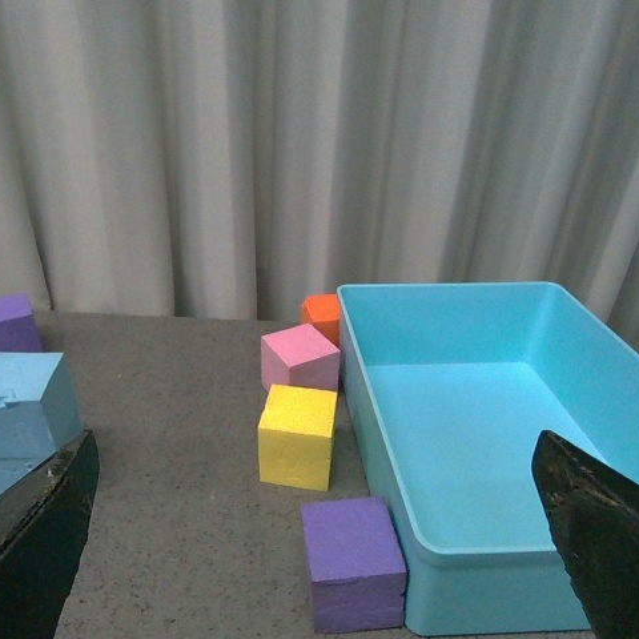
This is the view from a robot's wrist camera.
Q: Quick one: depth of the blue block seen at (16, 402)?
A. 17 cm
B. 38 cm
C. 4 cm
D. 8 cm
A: B. 38 cm
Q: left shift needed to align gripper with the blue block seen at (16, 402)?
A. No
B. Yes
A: B. Yes
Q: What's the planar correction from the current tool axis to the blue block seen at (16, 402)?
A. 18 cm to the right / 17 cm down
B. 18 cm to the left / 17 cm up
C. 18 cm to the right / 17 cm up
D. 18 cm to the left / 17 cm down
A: D. 18 cm to the left / 17 cm down
